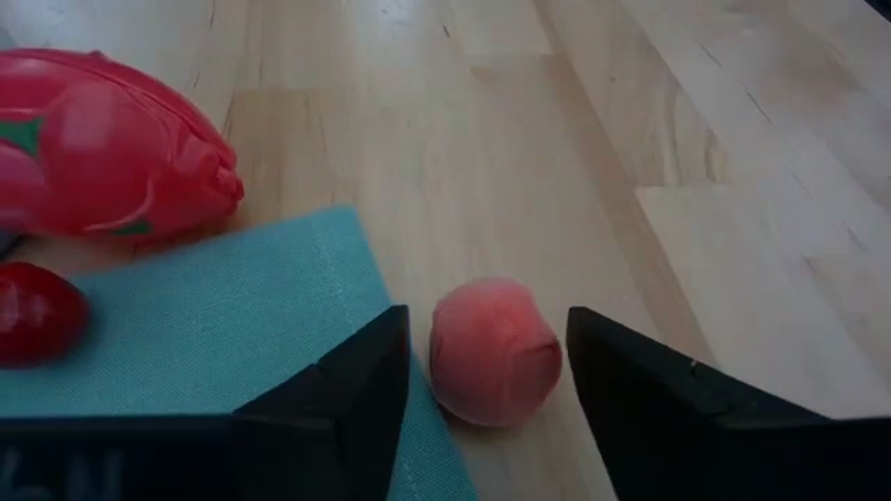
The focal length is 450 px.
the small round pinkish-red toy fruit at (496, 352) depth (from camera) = 4 inches
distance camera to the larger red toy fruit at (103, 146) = 4 inches
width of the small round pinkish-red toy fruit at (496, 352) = 1 inch
